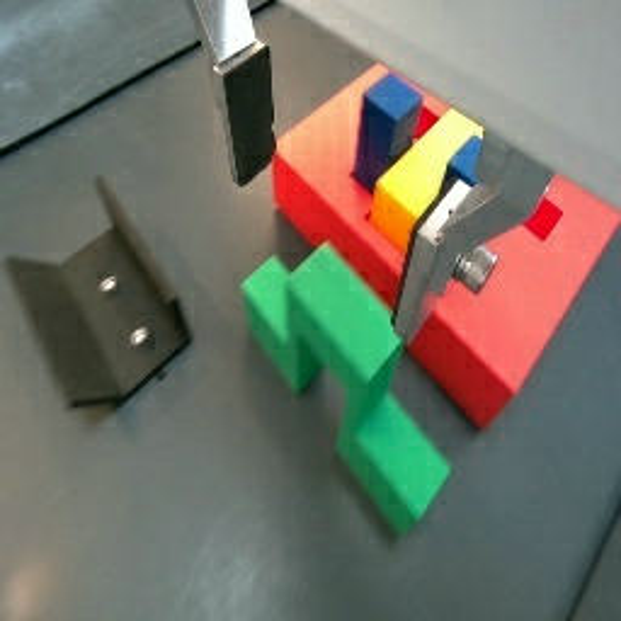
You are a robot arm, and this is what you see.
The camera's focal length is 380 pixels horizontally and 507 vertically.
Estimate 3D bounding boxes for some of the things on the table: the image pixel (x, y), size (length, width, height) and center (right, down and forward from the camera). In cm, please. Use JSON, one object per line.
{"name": "black metal bracket", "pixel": [107, 321], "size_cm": [11.9, 8.5, 4.9], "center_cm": [-16.2, -0.7, 28.5]}

